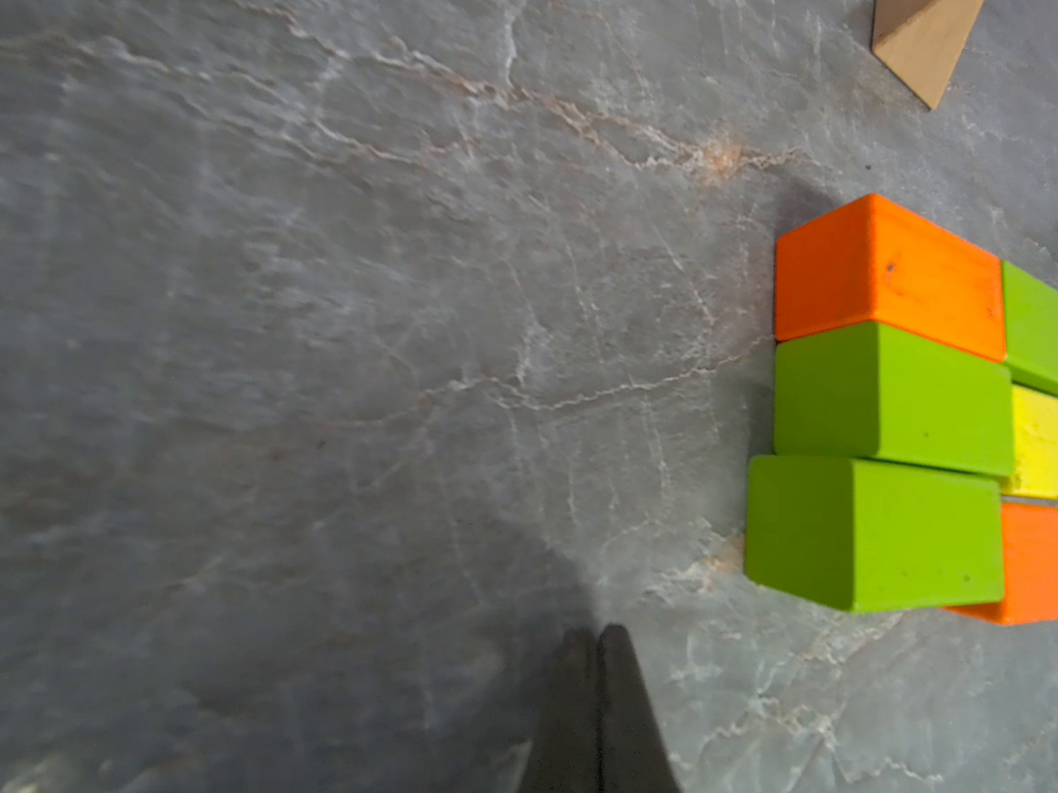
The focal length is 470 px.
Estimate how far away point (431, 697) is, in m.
0.09
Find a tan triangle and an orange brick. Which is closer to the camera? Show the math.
Tan triangle: pixel (928, 5), depth ≈ 16.5 cm
Orange brick: pixel (867, 263), depth ≈ 11.1 cm
Comparison: 11.1 < 16.5
Closer: orange brick
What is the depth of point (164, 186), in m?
0.08
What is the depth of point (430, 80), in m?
0.10
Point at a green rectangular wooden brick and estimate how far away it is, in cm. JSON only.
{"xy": [1049, 333], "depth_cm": 14.6}
